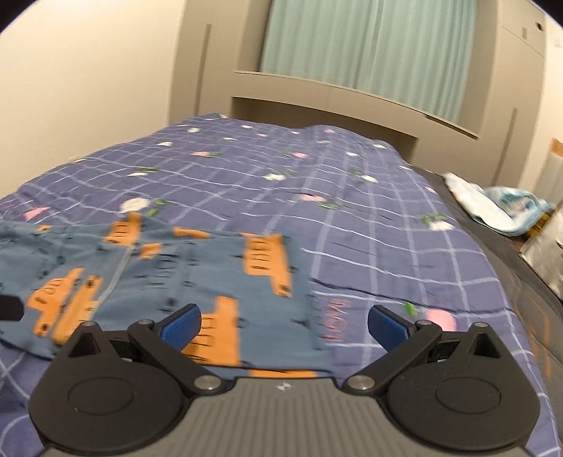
For this image, determine the depth of the spot at [495, 346].
[A] 0.12 m [B] 0.03 m [C] 0.06 m

[C]

How far does the spot at [208, 43] lie from the point of view of this shot?
[A] 0.89 m [B] 1.44 m

[B]

Does the spot at [298, 188] lie farther from the camera than the spot at [468, 129]?
[A] Yes [B] No

[B]

How far from the spot at [254, 114] is the spot at [495, 346]?
[A] 0.94 m [B] 0.43 m [C] 2.05 m

[C]

Less than 0.1 m between the lens and the spot at [275, 295]?
[A] Yes [B] No

[B]

distance from camera to the spot at [297, 32]?
[A] 0.96 m [B] 2.87 m [C] 1.66 m

[C]

